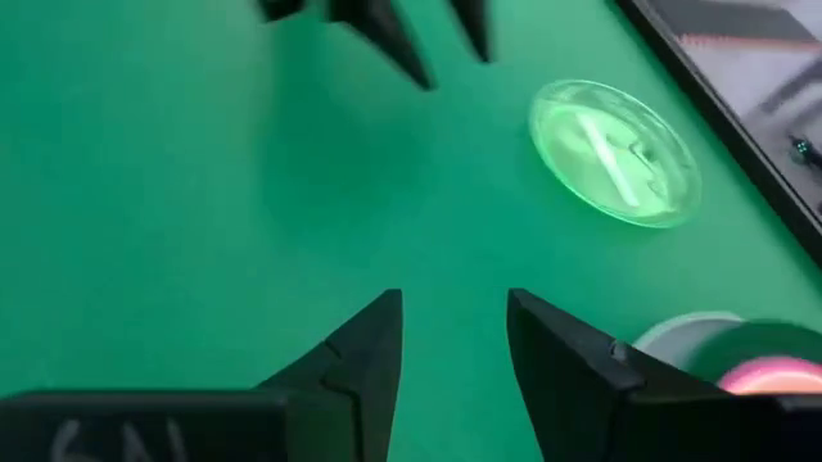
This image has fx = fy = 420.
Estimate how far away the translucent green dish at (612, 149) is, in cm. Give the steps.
Real size ~ 16.1 cm
Edges: (535, 96), (694, 209)
Size in the image = sqrt((694 - 535)**2 + (209 - 96)**2) = 195 px
Depth = focal length * real size / size in the image = 420 * 16.1 / 195 = 34.7 cm
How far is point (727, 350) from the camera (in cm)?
23.9
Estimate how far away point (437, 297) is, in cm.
25.2
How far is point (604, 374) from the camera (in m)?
0.06
